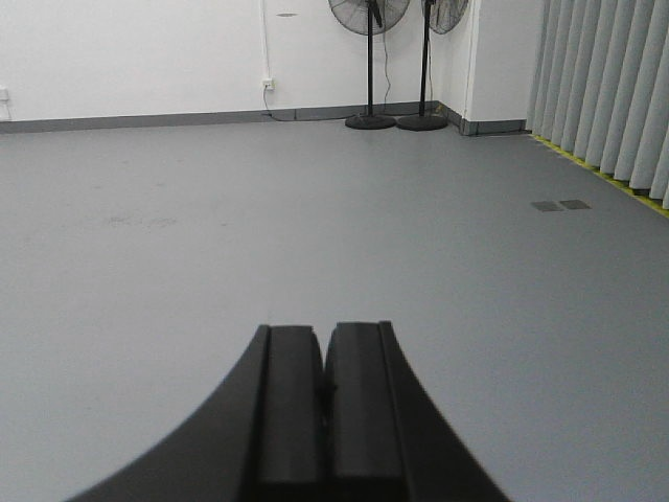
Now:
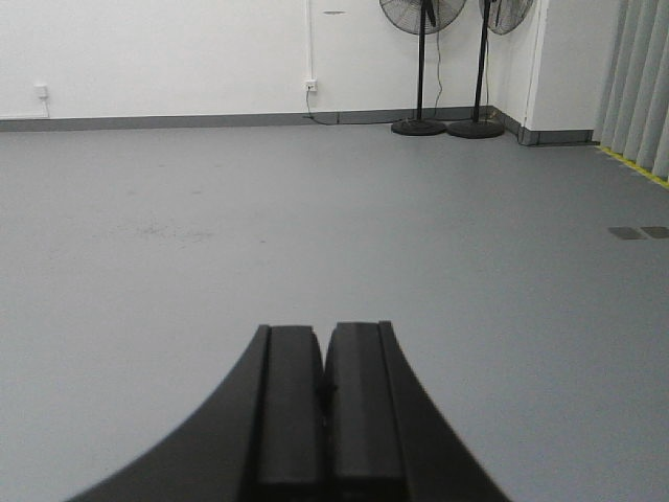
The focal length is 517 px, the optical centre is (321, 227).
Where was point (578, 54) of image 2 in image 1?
[509, 51]
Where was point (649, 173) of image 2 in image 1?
[571, 155]
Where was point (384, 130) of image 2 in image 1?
[338, 125]
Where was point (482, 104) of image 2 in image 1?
[427, 99]
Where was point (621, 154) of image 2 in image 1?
[549, 140]
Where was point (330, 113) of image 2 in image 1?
[287, 110]
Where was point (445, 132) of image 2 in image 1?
[395, 125]
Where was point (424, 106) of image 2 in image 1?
[375, 102]
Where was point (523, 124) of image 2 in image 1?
[463, 116]
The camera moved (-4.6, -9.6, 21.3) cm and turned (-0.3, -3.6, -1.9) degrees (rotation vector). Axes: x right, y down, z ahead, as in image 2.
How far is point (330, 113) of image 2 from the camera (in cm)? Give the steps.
Same point in image 1: (287, 110)
Lens distortion: small
Without the rotation = (287, 110) rotated by (0.3, 3.6, 1.9) degrees = (323, 107)
Parallax in x = 323 - 330 = -7 px, too small to triangulate
Depth by eye ≈ 388.4 cm
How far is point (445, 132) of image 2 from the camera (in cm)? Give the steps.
Same point in image 1: (395, 125)
Lens distortion: small
Without the rotation = (395, 125) rotated by (0.3, 3.6, 1.9) degrees = (432, 124)
Parallax in x = 432 - 445 = -13 px
Pixels from centre = 432 - 321 = 111 px
Depth = (focal length · move right - pixels from centre · move ahead) / parallax = (517 · (-4.6) - 111 · 21.3) / (-13) = (-2378.2 - 2364.3) / (-13) = -4742.5 / (-13) = 364.8 cm
